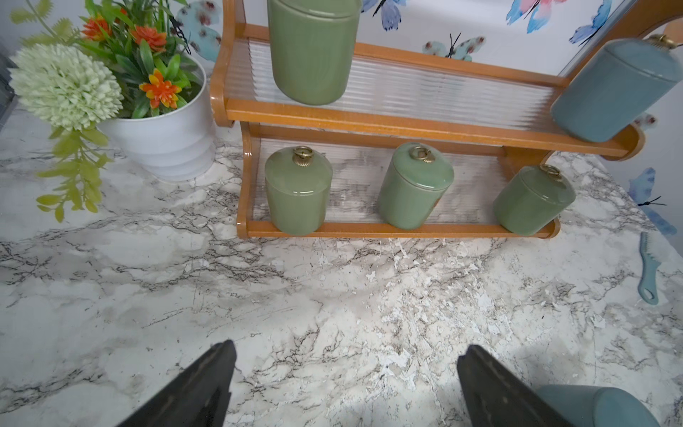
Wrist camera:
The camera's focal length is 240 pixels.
To make the blue jar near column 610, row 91 bump the sage green canister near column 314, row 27 by a sideways shove, should the shove go leftward or rightward, as the camera sees it? Answer: Leftward
If the arm slides the blue jar to the left in the image, does that move it toward or away from the sage green canister? Answer: Toward
